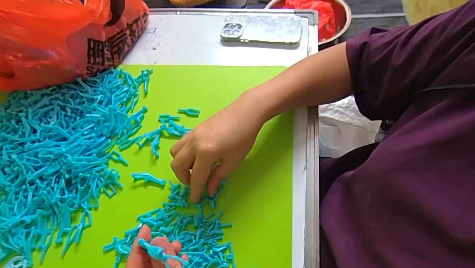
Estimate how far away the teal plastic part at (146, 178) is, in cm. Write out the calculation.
Opposite edges: (130, 175), (165, 181)
Actual size parallel to the image plane ≈ 5.2 cm
Size in the image = √((165 - 130)² + (181 - 175)²) = 36 px
Focal length ≈ 250 px
Depth = focal length · actual size / size in the image = 250 · 5.2 / 36 = 36.1 cm
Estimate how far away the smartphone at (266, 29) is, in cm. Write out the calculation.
Opposite edges: (222, 26), (301, 31)
Actual size parallel to the image plane ≈ 16.9 cm
Size in the image = √((301 - 222)² + (31 - 26)²) = 79 px
Depth = focal length · actual size / size in the image = 250 · 16.9 / 79 = 53.5 cm
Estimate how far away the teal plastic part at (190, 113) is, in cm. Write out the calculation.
Opposite edges: (177, 111), (199, 113)
Actual size parallel to the image plane ≈ 3.9 cm
Size in the image = √((199 - 177)² + (113 - 111)²) = 22 px
Depth = focal length · actual size / size in the image = 250 · 3.9 / 22 = 44.3 cm
